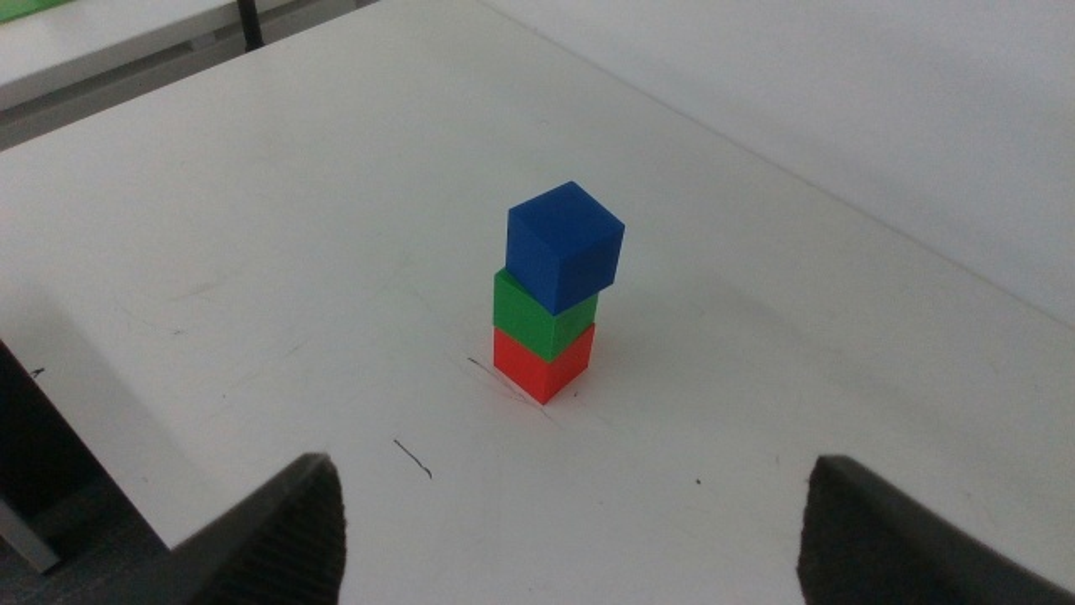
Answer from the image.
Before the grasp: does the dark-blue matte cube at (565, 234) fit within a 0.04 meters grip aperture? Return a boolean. false
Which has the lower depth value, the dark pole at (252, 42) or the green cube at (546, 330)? the green cube
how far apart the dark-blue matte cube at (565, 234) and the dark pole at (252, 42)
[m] 0.629 meters
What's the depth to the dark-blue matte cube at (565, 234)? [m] 0.437 meters
